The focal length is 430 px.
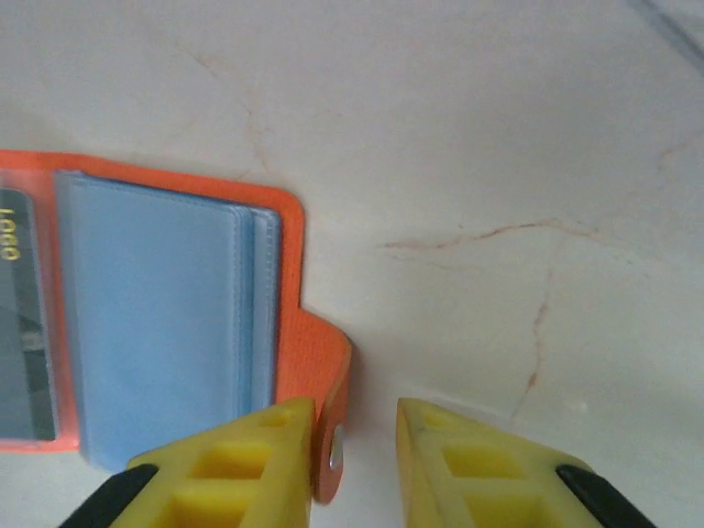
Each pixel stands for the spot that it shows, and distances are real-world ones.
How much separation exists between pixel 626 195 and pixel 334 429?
80mm

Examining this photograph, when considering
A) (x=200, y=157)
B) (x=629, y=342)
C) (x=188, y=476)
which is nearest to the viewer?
(x=188, y=476)

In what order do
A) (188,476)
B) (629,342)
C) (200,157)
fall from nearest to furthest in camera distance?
(188,476) → (629,342) → (200,157)

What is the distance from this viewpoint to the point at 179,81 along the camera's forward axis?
0.350 feet

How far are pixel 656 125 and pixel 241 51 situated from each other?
0.086 m

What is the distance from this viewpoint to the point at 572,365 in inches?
3.60

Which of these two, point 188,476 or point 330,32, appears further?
point 330,32

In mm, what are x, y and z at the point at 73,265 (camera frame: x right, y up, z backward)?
(-81, 0, -126)

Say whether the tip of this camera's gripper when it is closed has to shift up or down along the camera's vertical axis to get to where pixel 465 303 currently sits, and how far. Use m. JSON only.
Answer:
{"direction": "up", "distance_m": 0.025}

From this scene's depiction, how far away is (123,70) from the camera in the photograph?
0.366 feet

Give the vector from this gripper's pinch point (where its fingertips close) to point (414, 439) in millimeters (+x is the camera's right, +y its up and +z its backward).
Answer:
(9, 4, 21)

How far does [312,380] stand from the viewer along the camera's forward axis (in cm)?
11.3

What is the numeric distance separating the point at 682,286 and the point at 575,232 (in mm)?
21

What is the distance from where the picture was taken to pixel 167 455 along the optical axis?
2.64 inches

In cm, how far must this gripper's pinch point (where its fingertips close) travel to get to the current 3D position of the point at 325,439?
0.8

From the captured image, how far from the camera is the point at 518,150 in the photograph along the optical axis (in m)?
0.084

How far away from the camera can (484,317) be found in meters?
0.095

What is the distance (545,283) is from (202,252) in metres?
0.082

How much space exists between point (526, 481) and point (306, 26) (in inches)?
3.70

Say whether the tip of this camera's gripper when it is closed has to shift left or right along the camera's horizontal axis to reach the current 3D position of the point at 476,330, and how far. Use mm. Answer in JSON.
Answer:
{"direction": "right", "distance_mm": 27}

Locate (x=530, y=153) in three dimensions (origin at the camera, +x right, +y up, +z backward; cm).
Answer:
(3.5, 2.2, -8.4)

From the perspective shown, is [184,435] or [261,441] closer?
[261,441]

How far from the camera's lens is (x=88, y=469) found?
0.165 meters

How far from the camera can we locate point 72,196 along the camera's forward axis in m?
0.119

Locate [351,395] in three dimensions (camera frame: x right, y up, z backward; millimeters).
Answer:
(0, -34, -113)

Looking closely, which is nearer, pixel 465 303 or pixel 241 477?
pixel 241 477

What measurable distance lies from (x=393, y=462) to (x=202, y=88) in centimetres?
10.7
